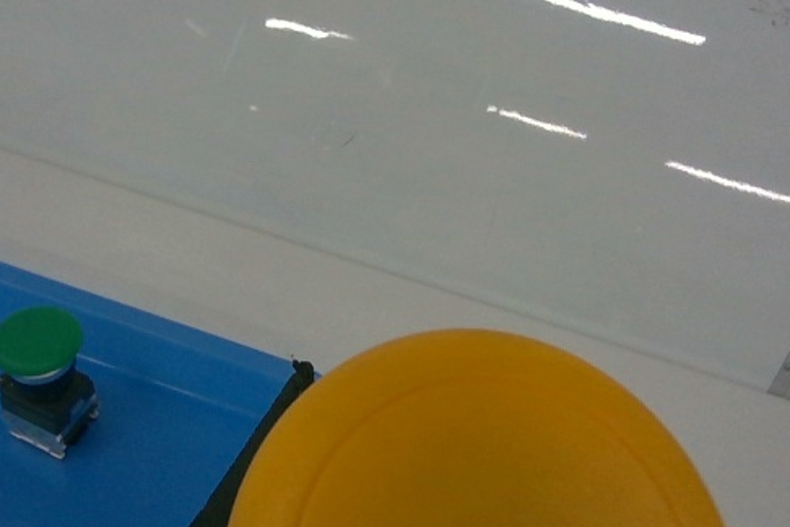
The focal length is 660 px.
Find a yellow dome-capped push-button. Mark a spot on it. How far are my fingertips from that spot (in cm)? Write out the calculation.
Where the fingertips would meet: pixel (401, 397), depth ≈ 10.1 cm
Yellow dome-capped push-button: pixel (485, 488), depth ≈ 6.7 cm
Forward = object depth - fingertip depth = 6.7 - 10.1 = -3.4 cm
Right of the fingertips ≈ 0.6 cm
Down from the fingertips ≈ 0.2 cm
Distance = √(forward² + right² + down²) = √((-3.4)² + 0.6² + 0.2²) = 3.5 cm
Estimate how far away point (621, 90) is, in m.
0.436
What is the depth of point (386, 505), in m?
0.067
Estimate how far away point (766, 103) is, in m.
0.429
